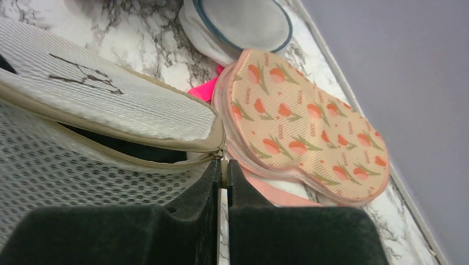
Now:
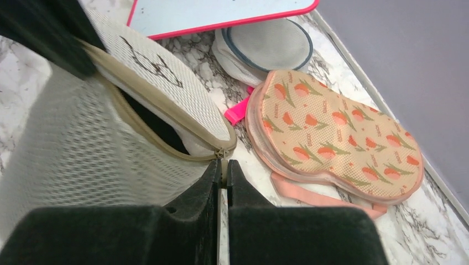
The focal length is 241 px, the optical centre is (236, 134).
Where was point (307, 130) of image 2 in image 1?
[279, 120]
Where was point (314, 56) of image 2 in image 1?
[292, 42]
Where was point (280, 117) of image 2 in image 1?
[251, 103]
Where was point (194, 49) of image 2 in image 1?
[157, 14]
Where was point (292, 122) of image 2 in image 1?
[264, 110]
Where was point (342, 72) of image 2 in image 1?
[317, 64]
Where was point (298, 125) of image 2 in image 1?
[270, 114]
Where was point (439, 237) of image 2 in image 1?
[396, 238]
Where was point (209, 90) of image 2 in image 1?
[172, 64]
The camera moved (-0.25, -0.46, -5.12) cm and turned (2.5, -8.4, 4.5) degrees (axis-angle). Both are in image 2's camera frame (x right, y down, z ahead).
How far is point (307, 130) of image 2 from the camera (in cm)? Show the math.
Same point in image 1: (279, 120)
Lens distortion: small
With the camera's turn undone = (279, 120) rotated by (-2.5, 8.4, -4.5) degrees = (316, 125)
Parallax in x = 316 - 307 = 9 px, too small to triangulate
Depth ~ 39.4 cm
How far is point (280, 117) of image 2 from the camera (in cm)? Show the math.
Same point in image 1: (251, 103)
Lens distortion: small
With the camera's turn undone = (251, 103) rotated by (-2.5, 8.4, -4.5) degrees = (285, 111)
Parallax in y = 111 - 117 = -6 px, too small to triangulate
Depth ~ 37.7 cm
